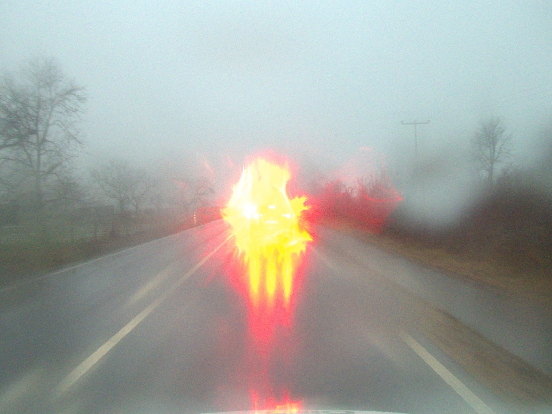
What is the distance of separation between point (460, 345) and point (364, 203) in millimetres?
32490

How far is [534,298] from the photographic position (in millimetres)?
10611

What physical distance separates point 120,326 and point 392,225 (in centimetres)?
2299

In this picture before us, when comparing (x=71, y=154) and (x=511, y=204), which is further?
(x=71, y=154)

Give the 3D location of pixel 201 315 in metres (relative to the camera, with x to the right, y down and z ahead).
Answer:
(-1.03, 1.43, 7.73)

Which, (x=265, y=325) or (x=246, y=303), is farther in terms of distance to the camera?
(x=246, y=303)

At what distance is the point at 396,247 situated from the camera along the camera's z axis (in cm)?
2289

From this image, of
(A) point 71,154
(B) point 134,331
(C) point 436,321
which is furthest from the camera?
(A) point 71,154

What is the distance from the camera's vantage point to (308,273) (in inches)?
485

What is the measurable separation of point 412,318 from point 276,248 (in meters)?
14.1

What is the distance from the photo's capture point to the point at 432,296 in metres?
10.5

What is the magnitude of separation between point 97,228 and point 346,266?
20.3 meters

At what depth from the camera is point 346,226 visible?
4193cm

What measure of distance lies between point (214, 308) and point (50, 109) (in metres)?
32.7

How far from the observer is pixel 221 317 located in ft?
24.6

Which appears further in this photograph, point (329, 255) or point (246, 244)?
point (246, 244)

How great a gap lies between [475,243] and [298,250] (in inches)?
273

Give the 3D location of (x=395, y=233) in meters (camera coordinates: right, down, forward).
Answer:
(6.09, 1.28, 28.25)

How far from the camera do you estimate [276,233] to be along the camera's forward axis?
21807 millimetres

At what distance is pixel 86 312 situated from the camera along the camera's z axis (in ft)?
26.1

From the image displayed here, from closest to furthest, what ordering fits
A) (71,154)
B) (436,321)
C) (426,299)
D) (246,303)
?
(436,321), (246,303), (426,299), (71,154)

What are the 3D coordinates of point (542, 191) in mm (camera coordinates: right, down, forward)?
(6422, -353, 13372)

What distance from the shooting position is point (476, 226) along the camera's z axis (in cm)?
1684
